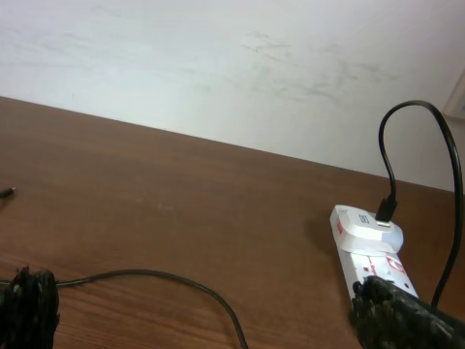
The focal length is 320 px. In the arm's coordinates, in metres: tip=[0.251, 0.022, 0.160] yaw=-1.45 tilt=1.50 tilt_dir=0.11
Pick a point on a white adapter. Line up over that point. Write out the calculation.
White adapter: pixel (367, 237)
Where the gripper would land: below the image
Offset right in the image ≈ 0.192 m
Offset up in the image ≈ 0.202 m
Image right, in the arm's axes = (cos(yaw), sin(yaw)) = (cos(-1.45), sin(-1.45)) = (0.121, -0.993)
Image up, in the arm's axes = (-sin(yaw), cos(yaw)) = (0.993, 0.121)
Move = offset right × image right + offset up × image up = 0.192 × (0.121, -0.993) + 0.202 × (0.993, 0.121) = (0.224, -0.166) m
New position = tip + move = (0.251, 0.022) + (0.224, -0.166) = (0.475, -0.144) m
Distance to move = √(0.224² + (-0.166)²) = 0.279 m
Lined up to begin with (within 0.02 m)? 0.279 ≥ 0.02, so no
